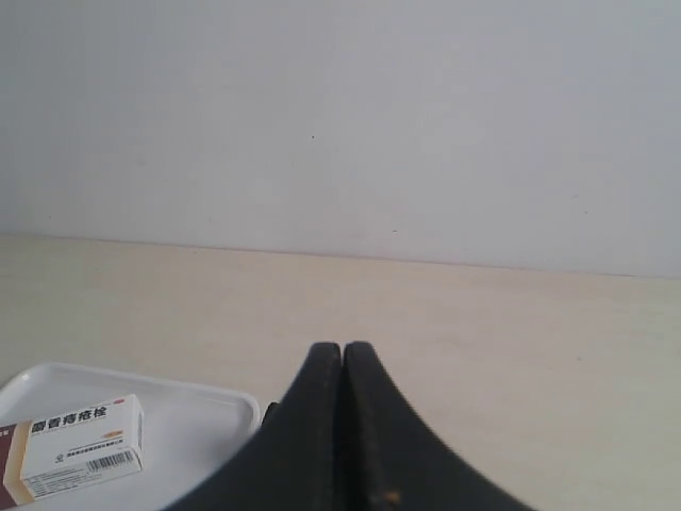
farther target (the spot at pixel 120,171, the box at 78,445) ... spot at pixel 120,171
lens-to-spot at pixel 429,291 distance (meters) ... 0.590
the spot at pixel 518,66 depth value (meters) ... 0.489
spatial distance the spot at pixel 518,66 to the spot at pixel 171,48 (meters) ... 0.359
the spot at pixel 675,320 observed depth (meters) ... 0.515
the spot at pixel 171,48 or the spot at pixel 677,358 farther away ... spot at pixel 171,48
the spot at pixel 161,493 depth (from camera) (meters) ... 0.415
